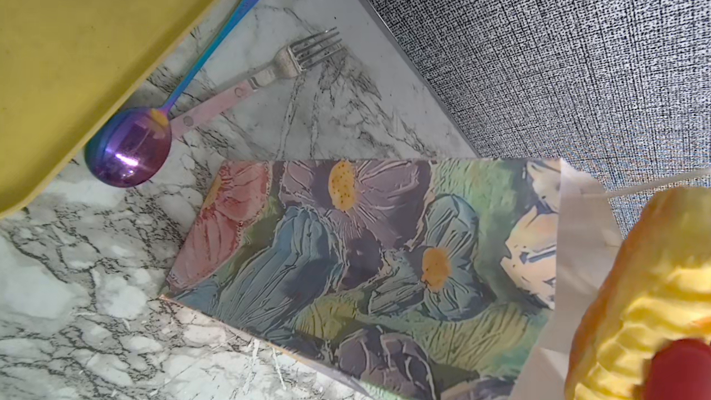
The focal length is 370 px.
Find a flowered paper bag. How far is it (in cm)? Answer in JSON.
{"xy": [420, 274], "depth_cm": 15.3}
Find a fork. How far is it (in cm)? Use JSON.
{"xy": [309, 51], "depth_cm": 35.9}
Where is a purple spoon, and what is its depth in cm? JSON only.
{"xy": [127, 151], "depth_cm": 24.2}
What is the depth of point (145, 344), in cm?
26.6
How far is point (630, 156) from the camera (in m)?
0.566
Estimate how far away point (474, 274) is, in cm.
14.1
